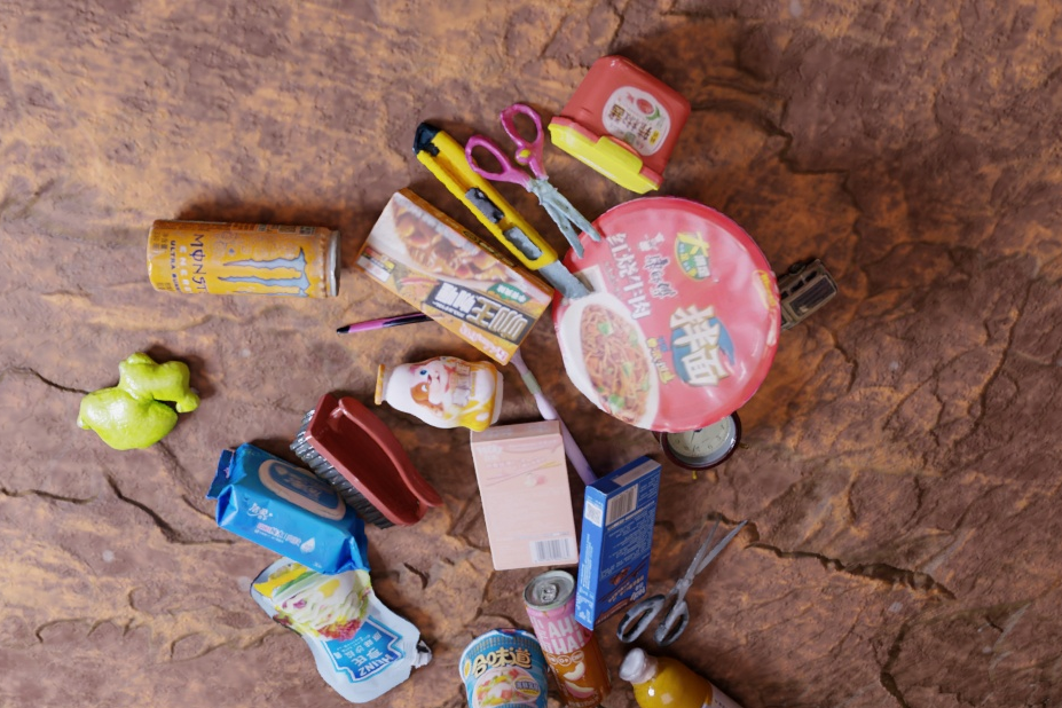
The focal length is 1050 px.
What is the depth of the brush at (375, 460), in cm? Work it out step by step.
Edges: (310, 411), (423, 516)
Actual size across the view: about 13.9 cm
Size in the image = sqrt((423 - 310)^2 + (516 - 411)^2) = 154 px
Depth = focal length * actual size / size in the image = 1050 * 13.9 / 154 = 94.8 cm
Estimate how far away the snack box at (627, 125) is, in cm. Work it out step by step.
Edges: (552, 116), (661, 184)
Actual size across the view: about 10.0 cm
Size in the image = sqrt((661 - 552)^2 + (184 - 116)^2) = 128 px
Depth = focal length * actual size / size in the image = 1050 * 10.0 / 128 = 82.0 cm
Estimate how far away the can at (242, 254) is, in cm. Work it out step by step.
Edges: (146, 256), (338, 263)
Actual size across the view: about 15.5 cm
Size in the image = sqrt((338 - 146)^2 + (263 - 256)^2) = 192 px
Depth = focal length * actual size / size in the image = 1050 * 15.5 / 192 = 84.8 cm
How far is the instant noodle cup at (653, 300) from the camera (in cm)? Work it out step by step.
Edges: (667, 197), (667, 433)
Actual size across the view: about 19.6 cm
Size in the image = 433 - 197 = 236 px
Depth = focal length * actual size / size in the image = 1050 * 19.6 / 236 = 87.2 cm
